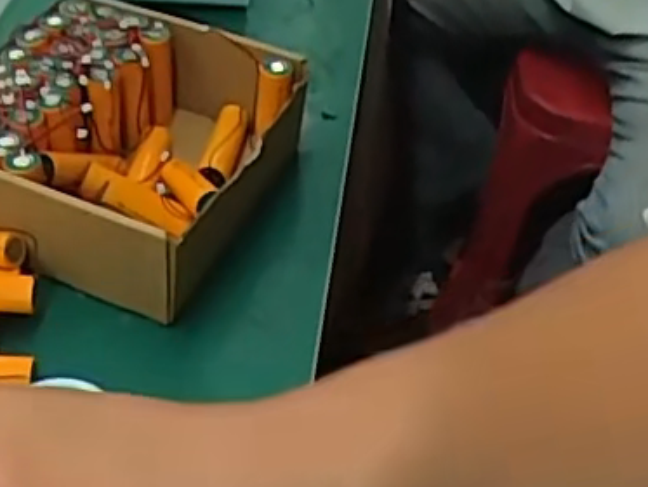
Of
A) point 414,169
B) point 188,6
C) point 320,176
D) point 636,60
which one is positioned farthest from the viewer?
point 414,169

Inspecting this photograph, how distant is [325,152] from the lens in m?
0.71

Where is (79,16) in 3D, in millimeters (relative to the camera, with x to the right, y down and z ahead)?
(-164, -152, 652)

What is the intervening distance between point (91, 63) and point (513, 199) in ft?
3.12

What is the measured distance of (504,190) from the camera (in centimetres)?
147.0

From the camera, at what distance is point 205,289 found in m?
0.59

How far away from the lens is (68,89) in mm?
592

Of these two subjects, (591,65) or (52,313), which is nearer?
(52,313)

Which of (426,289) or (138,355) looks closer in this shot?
(138,355)

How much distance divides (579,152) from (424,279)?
0.43 metres

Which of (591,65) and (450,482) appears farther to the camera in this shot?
(591,65)

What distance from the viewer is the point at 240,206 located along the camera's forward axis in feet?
1.93

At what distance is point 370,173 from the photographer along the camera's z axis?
61.59 inches

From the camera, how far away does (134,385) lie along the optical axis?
56.5 centimetres

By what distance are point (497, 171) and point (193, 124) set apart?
819 mm

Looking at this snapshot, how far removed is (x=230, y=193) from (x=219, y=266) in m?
0.05

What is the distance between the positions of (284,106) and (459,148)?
985 millimetres

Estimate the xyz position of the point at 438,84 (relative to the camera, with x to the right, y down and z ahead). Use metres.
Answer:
(0.167, -0.233, 1.461)

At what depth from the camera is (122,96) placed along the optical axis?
2.090ft

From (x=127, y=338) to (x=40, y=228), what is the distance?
8.0cm

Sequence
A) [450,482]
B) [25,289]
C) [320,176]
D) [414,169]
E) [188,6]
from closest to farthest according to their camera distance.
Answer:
[450,482]
[25,289]
[320,176]
[188,6]
[414,169]

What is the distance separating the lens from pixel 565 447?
317 mm

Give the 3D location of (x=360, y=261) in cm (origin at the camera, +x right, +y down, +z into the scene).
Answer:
(6.2, 3.1, 168.5)
